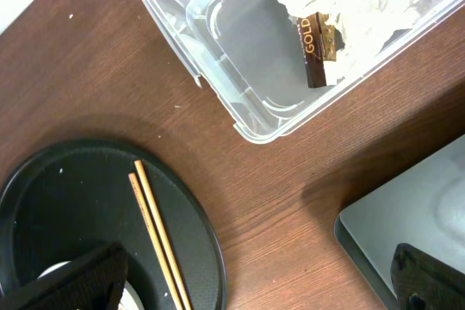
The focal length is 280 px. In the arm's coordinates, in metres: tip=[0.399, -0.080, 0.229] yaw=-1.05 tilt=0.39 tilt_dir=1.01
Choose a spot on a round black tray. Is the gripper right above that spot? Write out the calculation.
Round black tray: at (67, 209)
Going straight down, the gripper lands at: (297, 167)
Gap right in the image ≈ -0.320 m
Gap up in the image ≈ -0.070 m
Image right, in the arm's axes = (cos(yaw), sin(yaw)) = (cos(-1.05), sin(-1.05)) = (0.498, -0.867)
Image up, in the arm's axes = (-sin(yaw), cos(yaw)) = (0.867, 0.498)
Move = gap right · image right + gap up · image up = -0.320 · (0.498, -0.867) + (-0.070) · (0.867, 0.498) = (-0.220, 0.243) m
Target = tip + move = (0.399, -0.080) + (-0.220, 0.243) = (0.179, 0.163) m
Distance to move = √((-0.220)² + 0.243²) = 0.328 m
Lined up (within 0.02 m)? 0.328 ≥ 0.02, so no
